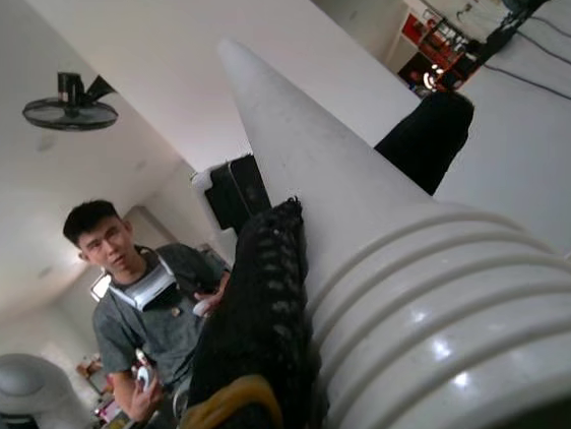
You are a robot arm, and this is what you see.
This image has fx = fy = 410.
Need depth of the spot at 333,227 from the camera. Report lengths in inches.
about 3.3 inches
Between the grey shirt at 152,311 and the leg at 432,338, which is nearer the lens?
the leg
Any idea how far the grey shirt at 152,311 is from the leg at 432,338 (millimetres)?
about 1317 millimetres
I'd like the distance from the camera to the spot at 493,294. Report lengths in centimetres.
about 7.2 centimetres
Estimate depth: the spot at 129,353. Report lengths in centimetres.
about 131.3 centimetres
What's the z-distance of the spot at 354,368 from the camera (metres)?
about 0.073 metres
